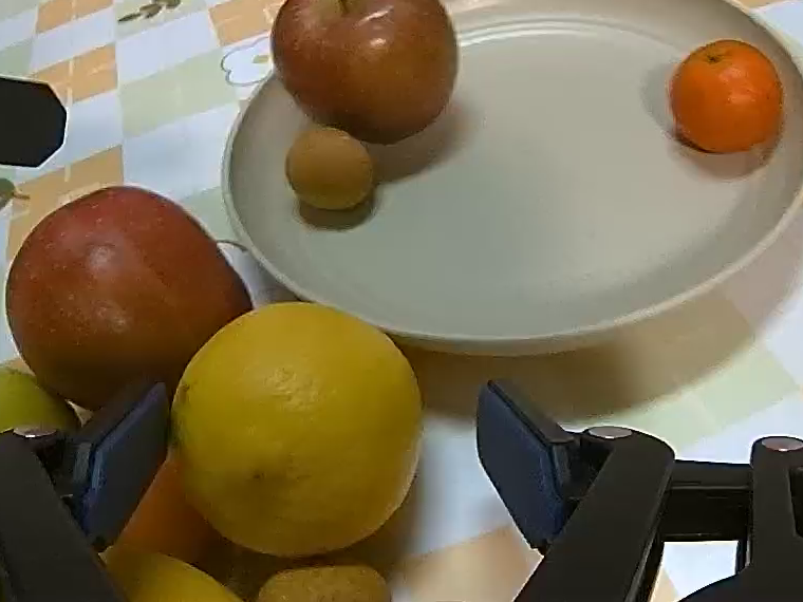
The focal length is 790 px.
### When sorting by increasing size, is it an error if the red apple located at (362, 41) comes earlier than the small brown fruit located at (328, 165)?
Yes

### Is this statement true or false: the small brown fruit located at (328, 165) is smaller than the red apple located at (362, 41) in real life?
True

